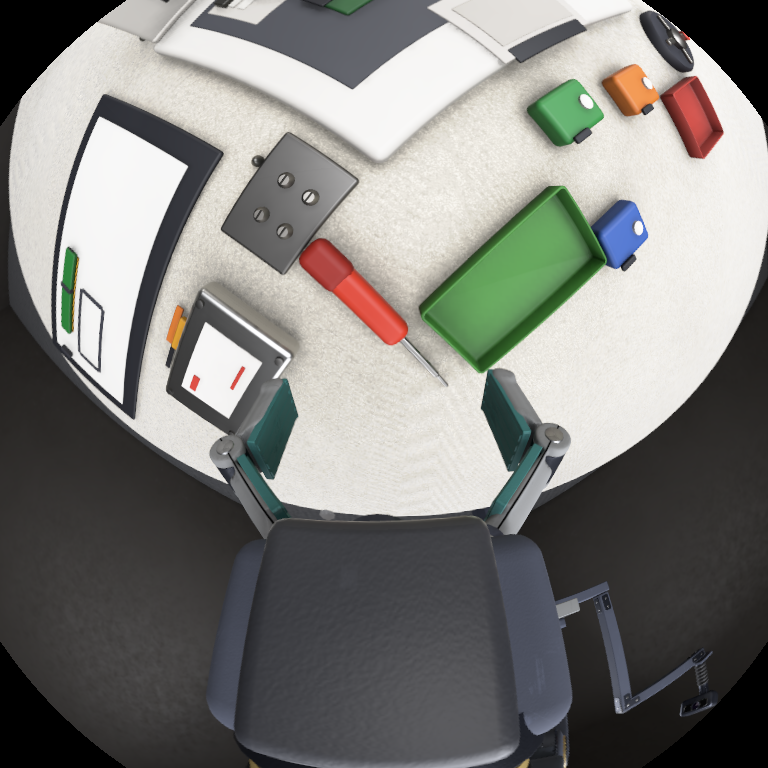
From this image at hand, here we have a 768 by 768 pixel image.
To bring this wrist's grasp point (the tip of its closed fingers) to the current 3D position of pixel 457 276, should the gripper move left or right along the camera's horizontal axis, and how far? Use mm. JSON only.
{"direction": "right", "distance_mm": 67}

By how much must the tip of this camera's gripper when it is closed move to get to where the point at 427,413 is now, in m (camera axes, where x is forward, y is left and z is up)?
(0.223, -0.055, -0.034)

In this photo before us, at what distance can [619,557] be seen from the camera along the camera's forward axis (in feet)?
3.73

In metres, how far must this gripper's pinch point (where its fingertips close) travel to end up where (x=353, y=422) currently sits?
0.24

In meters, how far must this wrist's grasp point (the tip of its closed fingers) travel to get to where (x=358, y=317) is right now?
0.15

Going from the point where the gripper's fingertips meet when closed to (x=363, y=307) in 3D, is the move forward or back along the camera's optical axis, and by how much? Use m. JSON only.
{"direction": "forward", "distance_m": 0.115}

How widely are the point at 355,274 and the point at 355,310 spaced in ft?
0.11

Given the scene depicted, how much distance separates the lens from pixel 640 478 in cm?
132.7

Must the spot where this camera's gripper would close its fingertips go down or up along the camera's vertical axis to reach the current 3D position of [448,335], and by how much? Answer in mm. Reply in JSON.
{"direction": "up", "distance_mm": 56}

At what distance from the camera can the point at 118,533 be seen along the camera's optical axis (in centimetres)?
102.3

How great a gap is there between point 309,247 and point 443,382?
20.4 cm

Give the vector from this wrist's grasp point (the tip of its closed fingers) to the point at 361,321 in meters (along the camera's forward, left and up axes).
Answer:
(0.150, 0.025, 0.070)

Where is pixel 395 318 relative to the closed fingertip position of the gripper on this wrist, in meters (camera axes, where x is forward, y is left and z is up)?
(0.125, -0.009, 0.067)

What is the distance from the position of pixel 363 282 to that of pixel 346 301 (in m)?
0.02

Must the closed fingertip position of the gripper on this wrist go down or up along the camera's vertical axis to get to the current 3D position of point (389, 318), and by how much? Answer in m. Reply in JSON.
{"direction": "up", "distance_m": 0.066}

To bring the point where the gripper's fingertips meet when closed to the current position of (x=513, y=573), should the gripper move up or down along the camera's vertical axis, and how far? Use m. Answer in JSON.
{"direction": "down", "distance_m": 0.033}

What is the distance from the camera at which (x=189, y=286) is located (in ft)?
0.83

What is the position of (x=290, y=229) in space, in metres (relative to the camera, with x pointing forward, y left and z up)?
(0.218, 0.085, 0.141)

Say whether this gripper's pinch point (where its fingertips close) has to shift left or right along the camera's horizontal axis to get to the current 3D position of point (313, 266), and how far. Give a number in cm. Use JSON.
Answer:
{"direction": "left", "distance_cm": 6.4}

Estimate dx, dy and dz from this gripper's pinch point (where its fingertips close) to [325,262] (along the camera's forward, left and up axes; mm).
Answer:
(88, 53, 110)
